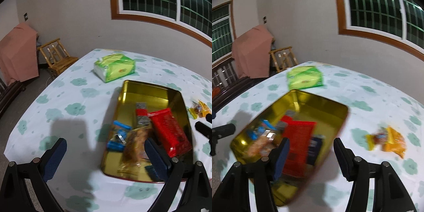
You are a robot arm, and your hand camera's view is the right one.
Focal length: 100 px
The tin at pixel (321, 98) is it farther from camera than the red packet at pixel (300, 140)? Reply YES or NO.
Answer: YES
Is the point at (251, 72) nearer the camera than the point at (305, 38), or is it the reverse?
Answer: the point at (305, 38)
I need the actual distance from the red packet at pixel (300, 140) to the tin at pixel (321, 98), not the on-screen one. I need it in millimeters. Roughly is fine. Spell it out.
Answer: one hundred twenty-eight millimetres
depth of the point at (377, 155)
I need it in millimeters. Roughly is fine. Spell it out.
Answer: one hundred seventy-three millimetres
Which is closest to the camera between the point at (241, 159) and the point at (247, 47)?
Answer: the point at (241, 159)
